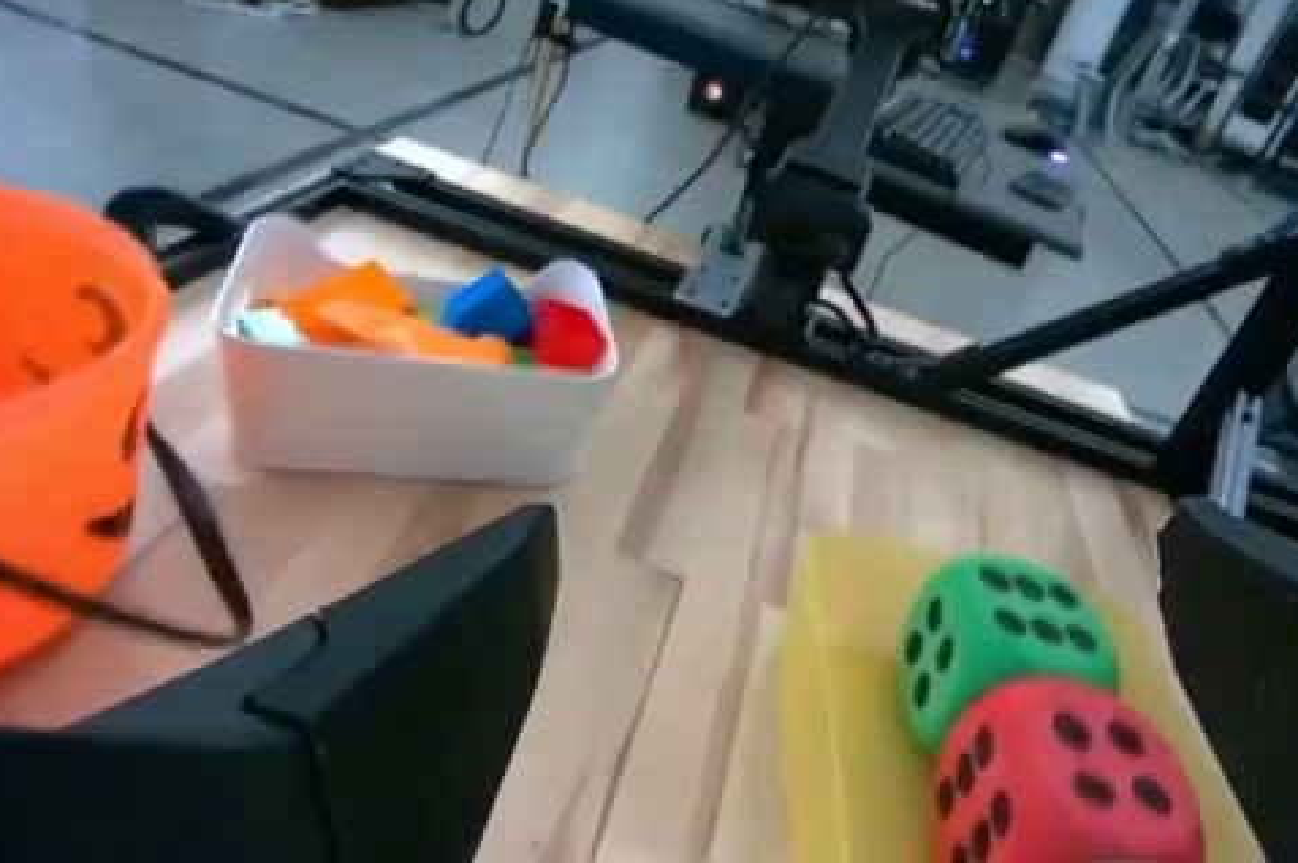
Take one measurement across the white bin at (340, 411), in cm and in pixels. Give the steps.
Physical size: about 18.4 cm
Edges: (218, 333), (607, 394)
Apparent size = sqrt((607 - 218)^2 + (394 - 333)^2) = 394 px
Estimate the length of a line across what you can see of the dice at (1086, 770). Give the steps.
Physical size: about 9.8 cm
Edges: (938, 770), (1182, 770)
Apparent size = 1182 - 938 = 244 px
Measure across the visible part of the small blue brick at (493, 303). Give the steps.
Physical size: about 4.3 cm
Edges: (455, 297), (530, 310)
Apparent size = sqrt((530 - 455)^2 + (310 - 297)^2) = 76 px
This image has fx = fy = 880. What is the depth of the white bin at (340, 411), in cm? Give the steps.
Distance = focal length * physical size / apparent size = 880 * 18.4 / 394 = 41.1 cm
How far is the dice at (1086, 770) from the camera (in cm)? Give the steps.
Distance = focal length * physical size / apparent size = 880 * 9.8 / 244 = 35.3 cm
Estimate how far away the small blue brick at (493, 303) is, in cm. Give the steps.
Distance = focal length * physical size / apparent size = 880 * 4.3 / 76 = 49.8 cm
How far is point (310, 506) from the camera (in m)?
0.44
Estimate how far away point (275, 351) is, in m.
0.41
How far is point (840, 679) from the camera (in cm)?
45.1
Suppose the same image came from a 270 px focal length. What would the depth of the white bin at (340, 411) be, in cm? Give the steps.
Distance = focal length * physical size / apparent size = 270 * 18.4 / 394 = 12.6 cm
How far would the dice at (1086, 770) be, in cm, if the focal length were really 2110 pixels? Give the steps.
Distance = focal length * physical size / apparent size = 2110 * 9.8 / 244 = 84.7 cm
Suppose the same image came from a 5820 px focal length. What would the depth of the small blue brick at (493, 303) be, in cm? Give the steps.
Distance = focal length * physical size / apparent size = 5820 * 4.3 / 76 = 329.3 cm
